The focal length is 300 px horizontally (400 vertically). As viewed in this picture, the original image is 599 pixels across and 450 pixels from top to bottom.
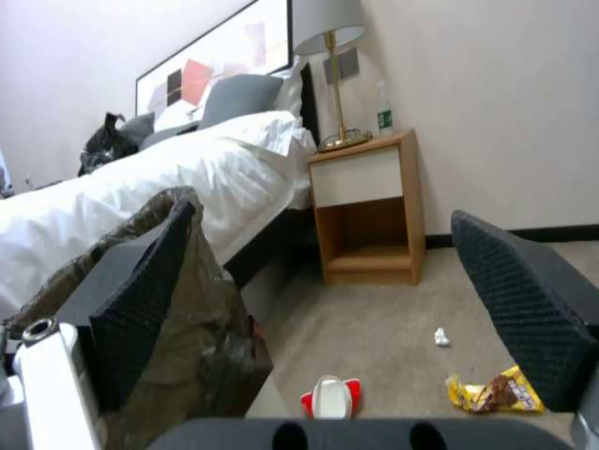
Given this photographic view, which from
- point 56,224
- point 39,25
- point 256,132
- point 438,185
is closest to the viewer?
point 56,224

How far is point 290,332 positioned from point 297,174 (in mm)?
433

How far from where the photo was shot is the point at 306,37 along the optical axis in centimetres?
119.3

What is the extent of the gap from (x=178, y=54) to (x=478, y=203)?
1786 millimetres

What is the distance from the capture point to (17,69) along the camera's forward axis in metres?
2.976

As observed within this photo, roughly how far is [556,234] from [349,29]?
1024 mm

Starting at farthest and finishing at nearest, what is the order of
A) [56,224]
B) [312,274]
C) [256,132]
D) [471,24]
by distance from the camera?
[312,274], [471,24], [256,132], [56,224]

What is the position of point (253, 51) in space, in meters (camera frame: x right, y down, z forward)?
(-0.238, -0.661, 1.539)

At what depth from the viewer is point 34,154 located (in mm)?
3201

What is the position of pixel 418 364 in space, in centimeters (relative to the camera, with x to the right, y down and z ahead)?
(32.2, 28.0, 82.6)

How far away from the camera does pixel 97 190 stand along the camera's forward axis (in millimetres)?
643

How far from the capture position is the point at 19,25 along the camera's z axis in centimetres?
277.2

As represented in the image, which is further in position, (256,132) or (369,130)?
(369,130)

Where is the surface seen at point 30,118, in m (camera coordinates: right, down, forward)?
(-2.719, -0.819, 3.058)

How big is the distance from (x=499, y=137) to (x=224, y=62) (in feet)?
4.410

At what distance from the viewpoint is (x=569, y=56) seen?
1051 millimetres

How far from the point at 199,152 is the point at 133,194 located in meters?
0.254

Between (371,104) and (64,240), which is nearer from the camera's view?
(64,240)

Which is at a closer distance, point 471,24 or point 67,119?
point 471,24

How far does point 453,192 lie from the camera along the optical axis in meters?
1.327

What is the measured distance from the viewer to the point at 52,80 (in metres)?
2.724

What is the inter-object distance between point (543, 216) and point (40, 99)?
392.2 centimetres

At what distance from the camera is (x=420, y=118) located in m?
1.322
